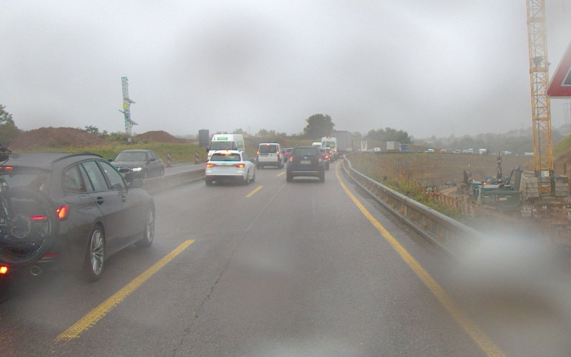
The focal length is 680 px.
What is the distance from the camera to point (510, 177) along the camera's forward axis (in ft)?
23.9

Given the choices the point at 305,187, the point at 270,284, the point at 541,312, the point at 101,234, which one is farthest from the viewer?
the point at 305,187

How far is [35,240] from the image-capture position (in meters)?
6.24

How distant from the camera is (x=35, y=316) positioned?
20.8 ft

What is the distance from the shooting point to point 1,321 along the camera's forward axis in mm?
6059

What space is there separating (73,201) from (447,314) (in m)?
4.00

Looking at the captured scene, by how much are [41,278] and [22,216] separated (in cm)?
55

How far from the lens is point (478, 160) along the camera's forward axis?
7400 mm

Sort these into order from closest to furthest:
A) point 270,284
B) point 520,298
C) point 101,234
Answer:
point 101,234 < point 520,298 < point 270,284

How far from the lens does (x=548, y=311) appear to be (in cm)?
705

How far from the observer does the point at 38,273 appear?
6.54 meters

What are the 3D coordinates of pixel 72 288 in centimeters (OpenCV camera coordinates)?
(-192, 94, 632)

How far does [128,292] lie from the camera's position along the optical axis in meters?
7.44

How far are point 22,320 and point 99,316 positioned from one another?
65cm

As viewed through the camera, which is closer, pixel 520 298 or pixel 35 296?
pixel 35 296

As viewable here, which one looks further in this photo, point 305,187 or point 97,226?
point 305,187

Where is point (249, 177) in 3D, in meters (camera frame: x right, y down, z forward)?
(-1.47, -0.06, 27.70)

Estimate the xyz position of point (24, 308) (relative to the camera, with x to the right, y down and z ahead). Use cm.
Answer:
(-238, 112, 640)

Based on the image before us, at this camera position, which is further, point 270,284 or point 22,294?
point 270,284

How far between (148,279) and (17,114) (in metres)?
2.83

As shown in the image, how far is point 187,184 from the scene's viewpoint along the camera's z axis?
2746 cm

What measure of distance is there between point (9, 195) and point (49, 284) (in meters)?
0.91

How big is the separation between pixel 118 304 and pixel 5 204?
57.4 inches
